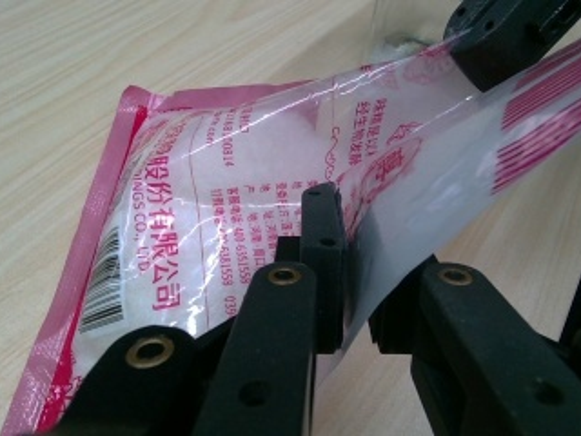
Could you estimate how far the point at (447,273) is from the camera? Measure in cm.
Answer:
7.5
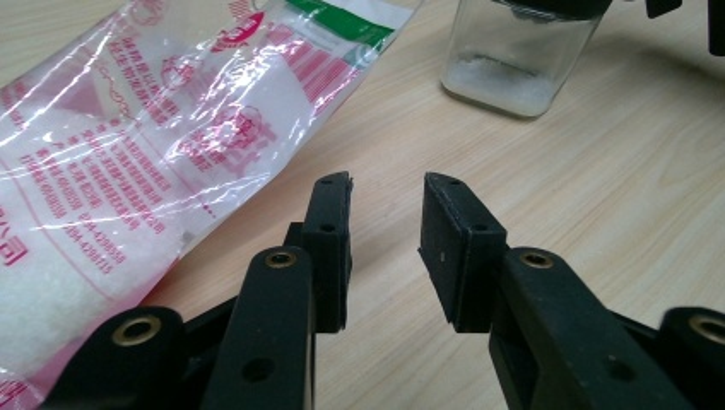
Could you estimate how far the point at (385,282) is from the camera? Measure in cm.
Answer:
16.3
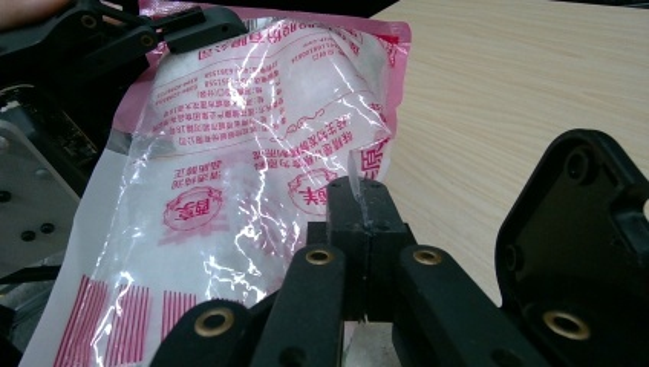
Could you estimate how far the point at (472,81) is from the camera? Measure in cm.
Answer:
37.2
